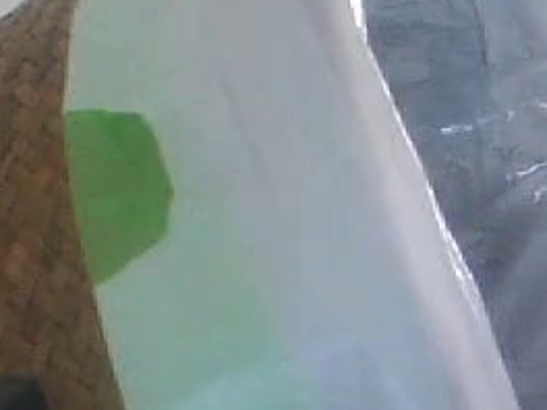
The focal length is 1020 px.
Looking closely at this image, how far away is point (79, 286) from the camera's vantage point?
0.223 metres

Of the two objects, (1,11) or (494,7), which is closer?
(494,7)

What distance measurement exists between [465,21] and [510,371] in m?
0.131

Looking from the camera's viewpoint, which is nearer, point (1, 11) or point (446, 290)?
point (446, 290)

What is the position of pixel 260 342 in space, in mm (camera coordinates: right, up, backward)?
(-2, -22, -166)

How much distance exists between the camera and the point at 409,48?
0.379 meters

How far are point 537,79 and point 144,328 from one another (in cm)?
24.5

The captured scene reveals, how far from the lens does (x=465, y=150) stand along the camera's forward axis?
0.384 meters

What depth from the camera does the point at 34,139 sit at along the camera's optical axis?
238mm

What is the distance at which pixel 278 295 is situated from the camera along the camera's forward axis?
165 mm

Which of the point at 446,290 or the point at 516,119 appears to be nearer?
the point at 446,290

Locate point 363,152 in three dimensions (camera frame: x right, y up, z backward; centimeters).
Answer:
(1.5, 0.9, -16.7)

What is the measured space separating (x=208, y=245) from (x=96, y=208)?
22 mm

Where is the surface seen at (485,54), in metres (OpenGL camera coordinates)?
(0.079, 0.056, -0.376)

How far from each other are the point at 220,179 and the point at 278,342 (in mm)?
29

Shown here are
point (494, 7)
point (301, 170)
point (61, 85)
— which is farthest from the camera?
point (494, 7)

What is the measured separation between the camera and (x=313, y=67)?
17.0cm

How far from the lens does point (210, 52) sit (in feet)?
0.585

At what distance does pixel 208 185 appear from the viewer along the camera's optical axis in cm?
17.1

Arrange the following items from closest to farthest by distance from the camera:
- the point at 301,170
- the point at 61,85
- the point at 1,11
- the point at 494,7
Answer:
the point at 301,170
the point at 61,85
the point at 494,7
the point at 1,11

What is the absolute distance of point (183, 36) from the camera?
0.602ft

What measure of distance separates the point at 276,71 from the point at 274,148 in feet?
0.044

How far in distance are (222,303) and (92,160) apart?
0.036 m
